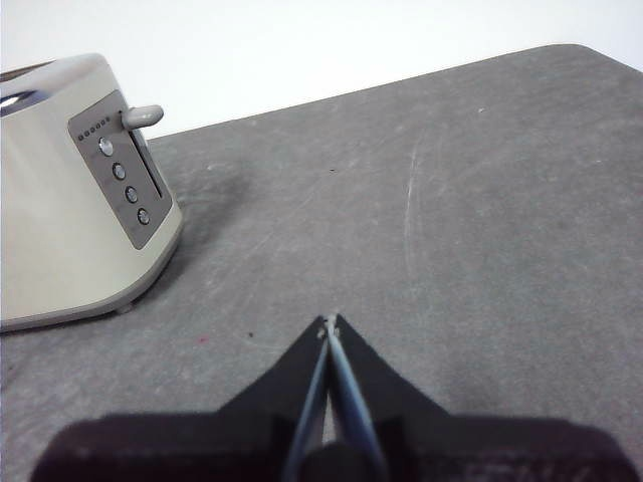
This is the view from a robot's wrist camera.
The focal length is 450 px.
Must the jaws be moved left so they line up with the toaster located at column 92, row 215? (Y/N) Y
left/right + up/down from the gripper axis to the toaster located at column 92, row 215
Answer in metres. 0.174 meters left, then 0.033 meters down
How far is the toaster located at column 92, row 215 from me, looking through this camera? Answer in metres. roughly 0.335 meters
